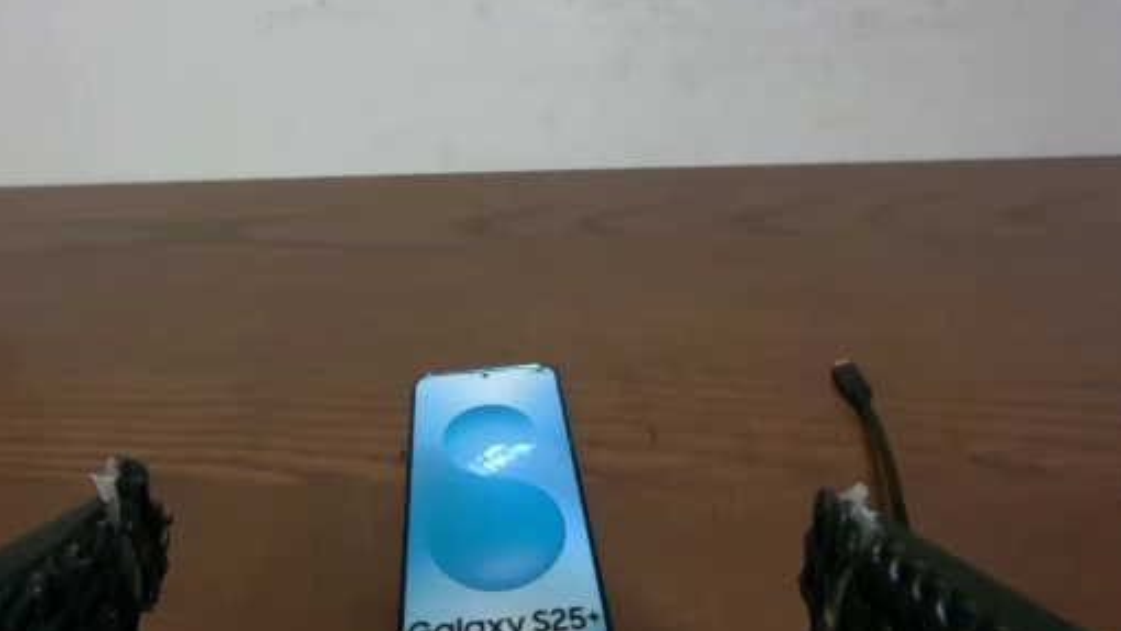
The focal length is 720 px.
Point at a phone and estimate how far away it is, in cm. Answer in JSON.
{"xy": [506, 612], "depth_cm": 25.5}
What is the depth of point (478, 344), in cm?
40.8
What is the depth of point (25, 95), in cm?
60.7
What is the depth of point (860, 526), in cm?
8.9
